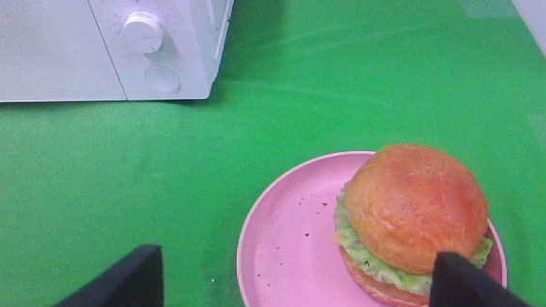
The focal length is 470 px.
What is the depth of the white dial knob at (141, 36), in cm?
44.6
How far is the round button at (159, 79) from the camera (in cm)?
49.8
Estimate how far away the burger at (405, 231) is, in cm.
34.9
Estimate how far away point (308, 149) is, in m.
0.494
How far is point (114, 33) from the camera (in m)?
0.465
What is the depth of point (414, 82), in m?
0.560
